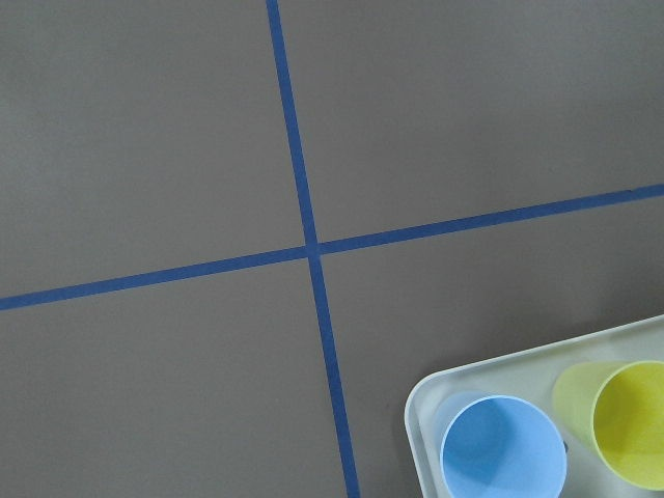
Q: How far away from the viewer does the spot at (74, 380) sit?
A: approximately 0.384 m
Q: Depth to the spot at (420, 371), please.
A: approximately 0.380 m
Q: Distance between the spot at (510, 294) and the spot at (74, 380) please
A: approximately 0.356 m
